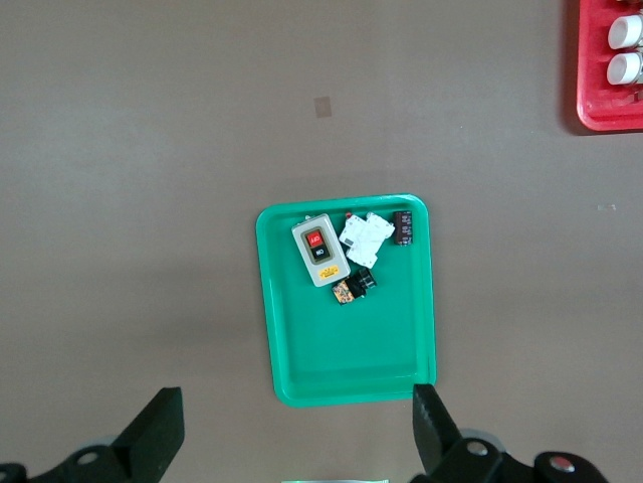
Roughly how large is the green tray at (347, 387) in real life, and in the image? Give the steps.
Actual size ≈ 32.8 cm
Opposite edges: (340, 200), (356, 401)
Size in pixels = √((356 − 340)² + (401 − 200)²) = 202 px
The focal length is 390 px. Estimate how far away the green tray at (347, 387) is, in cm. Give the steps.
Depth = focal length × actual size / size in pixels = 390 × 32.8 / 202 = 63.3 cm
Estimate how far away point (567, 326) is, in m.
0.642
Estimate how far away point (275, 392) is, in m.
0.635
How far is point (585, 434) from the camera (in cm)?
67.2
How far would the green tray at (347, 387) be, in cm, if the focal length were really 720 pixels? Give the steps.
Depth = focal length × actual size / size in pixels = 720 × 32.8 / 202 = 116.9 cm
